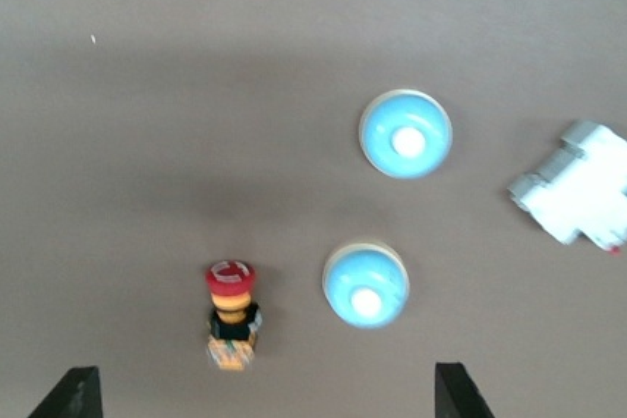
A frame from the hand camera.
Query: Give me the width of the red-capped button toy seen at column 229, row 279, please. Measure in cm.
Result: 3.6 centimetres, roughly.
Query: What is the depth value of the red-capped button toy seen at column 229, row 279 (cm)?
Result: 42.2 centimetres or so.
